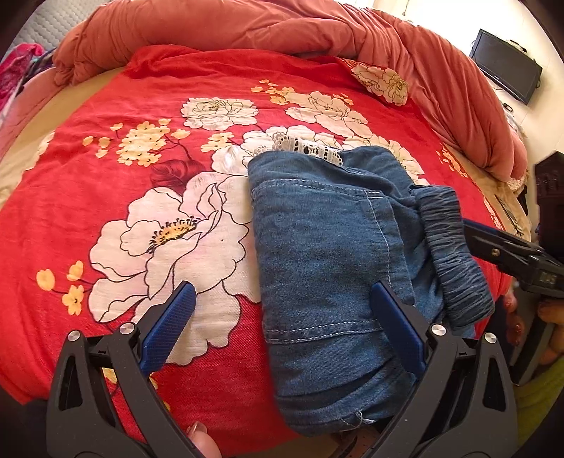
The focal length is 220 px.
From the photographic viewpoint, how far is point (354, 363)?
8.1 centimetres

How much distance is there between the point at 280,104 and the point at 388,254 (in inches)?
11.50

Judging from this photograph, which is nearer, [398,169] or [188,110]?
[398,169]

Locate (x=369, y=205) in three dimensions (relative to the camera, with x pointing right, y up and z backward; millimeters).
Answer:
(57, 12, -132)

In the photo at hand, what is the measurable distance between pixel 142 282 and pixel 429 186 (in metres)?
0.21

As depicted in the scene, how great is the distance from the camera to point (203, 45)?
367 mm

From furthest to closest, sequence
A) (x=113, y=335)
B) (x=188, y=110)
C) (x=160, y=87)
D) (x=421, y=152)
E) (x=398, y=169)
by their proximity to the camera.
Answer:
(x=421, y=152) → (x=160, y=87) → (x=188, y=110) → (x=398, y=169) → (x=113, y=335)

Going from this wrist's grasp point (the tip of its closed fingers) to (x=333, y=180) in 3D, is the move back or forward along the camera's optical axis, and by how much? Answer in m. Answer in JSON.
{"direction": "forward", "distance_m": 0.032}

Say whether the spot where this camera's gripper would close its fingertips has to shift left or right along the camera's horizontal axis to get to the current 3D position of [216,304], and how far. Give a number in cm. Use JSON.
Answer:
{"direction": "left", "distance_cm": 3.6}

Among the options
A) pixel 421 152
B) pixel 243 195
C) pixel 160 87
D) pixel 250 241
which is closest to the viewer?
pixel 250 241

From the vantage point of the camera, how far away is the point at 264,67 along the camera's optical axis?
396 millimetres

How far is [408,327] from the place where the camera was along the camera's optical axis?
0.07 m

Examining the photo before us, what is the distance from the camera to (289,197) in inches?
5.19

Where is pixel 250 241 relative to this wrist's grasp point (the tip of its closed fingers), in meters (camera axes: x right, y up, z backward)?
(-0.021, 0.024, -0.015)

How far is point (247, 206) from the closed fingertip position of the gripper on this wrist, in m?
0.06

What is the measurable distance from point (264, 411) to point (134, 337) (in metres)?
0.08

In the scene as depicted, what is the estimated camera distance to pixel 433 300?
103mm

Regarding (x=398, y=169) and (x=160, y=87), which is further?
(x=160, y=87)

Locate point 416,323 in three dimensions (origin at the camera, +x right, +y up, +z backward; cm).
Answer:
(5.4, -4.0, -6.9)

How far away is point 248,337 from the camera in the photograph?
0.344ft

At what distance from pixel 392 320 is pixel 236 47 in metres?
0.58

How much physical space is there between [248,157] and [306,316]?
16.2cm

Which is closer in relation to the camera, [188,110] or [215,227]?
[215,227]

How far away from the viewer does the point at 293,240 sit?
0.372 ft

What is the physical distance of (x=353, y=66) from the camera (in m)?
0.43

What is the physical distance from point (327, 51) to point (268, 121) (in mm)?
382

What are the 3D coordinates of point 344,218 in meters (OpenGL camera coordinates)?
(0.037, 0.004, -0.124)
